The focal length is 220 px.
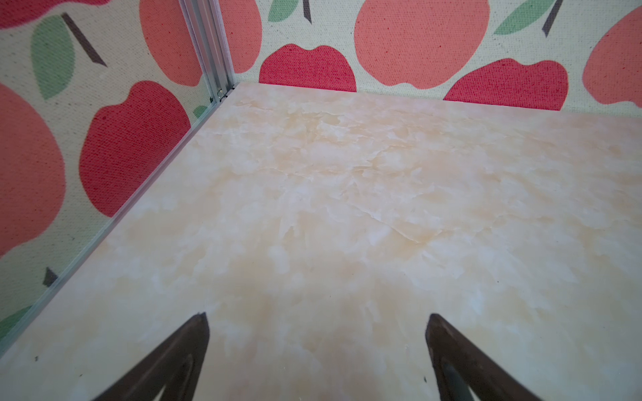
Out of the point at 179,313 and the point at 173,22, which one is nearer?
the point at 179,313

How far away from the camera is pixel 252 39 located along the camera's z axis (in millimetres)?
385

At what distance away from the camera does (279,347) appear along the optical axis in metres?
0.148

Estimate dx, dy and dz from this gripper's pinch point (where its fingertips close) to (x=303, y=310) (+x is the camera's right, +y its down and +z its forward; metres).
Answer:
(-0.008, 0.026, 0.068)

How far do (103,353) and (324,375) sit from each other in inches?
5.60

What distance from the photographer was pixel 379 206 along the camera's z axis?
22.3 cm

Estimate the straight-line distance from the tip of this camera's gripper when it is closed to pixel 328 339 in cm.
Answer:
6.9

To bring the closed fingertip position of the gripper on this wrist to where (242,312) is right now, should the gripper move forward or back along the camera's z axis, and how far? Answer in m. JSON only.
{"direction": "forward", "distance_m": 0.066}

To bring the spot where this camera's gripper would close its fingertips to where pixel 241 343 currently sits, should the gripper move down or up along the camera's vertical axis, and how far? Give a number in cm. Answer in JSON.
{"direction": "down", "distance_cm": 4.0}

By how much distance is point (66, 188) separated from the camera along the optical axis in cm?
21.7

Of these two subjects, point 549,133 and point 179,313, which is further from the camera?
point 549,133

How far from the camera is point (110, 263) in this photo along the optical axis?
0.183 metres

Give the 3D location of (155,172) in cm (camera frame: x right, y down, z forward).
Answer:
(-21.9, -2.9, 30.6)

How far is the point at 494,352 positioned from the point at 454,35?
0.384m

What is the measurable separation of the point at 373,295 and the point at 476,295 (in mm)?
78

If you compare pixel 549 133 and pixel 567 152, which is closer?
pixel 567 152

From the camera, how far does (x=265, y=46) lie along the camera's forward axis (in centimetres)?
38.9

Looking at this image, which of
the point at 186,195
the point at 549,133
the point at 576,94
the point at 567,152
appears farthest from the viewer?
the point at 576,94

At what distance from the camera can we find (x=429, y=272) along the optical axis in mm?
181

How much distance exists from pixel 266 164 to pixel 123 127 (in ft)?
0.578

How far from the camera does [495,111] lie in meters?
0.338

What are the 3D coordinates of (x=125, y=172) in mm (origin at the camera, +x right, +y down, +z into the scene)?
(-233, -26, 274)

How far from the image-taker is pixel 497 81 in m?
0.366

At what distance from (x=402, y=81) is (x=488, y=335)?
14.33 inches

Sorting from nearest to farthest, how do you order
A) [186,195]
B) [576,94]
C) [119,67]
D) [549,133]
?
1. [186,195]
2. [119,67]
3. [549,133]
4. [576,94]

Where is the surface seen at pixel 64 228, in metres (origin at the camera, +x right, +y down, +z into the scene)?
(-0.245, 0.030, 0.218)

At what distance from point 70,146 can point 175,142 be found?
134mm
